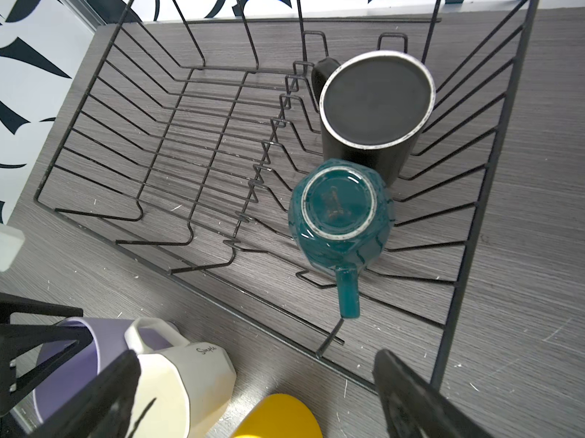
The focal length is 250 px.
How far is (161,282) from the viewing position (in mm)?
336

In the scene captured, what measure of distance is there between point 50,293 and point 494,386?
2.012 feet

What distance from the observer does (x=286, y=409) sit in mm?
235

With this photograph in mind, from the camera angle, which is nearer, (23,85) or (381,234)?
(381,234)

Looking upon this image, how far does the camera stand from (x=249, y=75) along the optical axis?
0.391 meters

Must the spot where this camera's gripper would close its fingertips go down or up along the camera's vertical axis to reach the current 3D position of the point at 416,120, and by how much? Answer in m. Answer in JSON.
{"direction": "up", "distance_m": 0.116}

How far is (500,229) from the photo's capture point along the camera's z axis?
273mm

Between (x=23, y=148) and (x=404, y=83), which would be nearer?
(x=404, y=83)

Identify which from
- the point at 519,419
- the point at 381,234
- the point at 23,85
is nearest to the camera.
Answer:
the point at 381,234

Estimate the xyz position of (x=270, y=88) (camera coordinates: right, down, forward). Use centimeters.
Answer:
(-3.3, -17.0, 34.2)

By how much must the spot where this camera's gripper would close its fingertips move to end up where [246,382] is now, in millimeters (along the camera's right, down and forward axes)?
(-43, 128, 189)

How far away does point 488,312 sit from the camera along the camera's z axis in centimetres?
25.7

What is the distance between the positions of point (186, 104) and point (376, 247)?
388 millimetres

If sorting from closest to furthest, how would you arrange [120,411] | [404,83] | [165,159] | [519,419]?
1. [120,411]
2. [404,83]
3. [519,419]
4. [165,159]

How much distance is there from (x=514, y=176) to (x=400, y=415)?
0.289 meters

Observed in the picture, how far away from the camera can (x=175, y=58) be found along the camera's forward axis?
1.462ft

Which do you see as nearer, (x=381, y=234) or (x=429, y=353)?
(x=381, y=234)

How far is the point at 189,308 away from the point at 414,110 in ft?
1.048

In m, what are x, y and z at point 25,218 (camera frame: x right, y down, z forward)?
(-0.550, -0.001, 0.436)

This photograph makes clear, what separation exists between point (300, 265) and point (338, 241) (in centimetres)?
14.7

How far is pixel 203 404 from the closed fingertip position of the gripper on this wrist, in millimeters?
156

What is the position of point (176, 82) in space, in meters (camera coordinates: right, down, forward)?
(-0.214, -0.233, 0.425)

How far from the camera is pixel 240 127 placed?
14.41 inches

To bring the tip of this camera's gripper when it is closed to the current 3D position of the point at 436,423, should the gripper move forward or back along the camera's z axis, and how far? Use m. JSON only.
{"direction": "back", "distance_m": 0.024}

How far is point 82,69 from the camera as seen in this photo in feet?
1.649

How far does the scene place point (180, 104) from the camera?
1.340ft

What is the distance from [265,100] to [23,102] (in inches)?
21.80
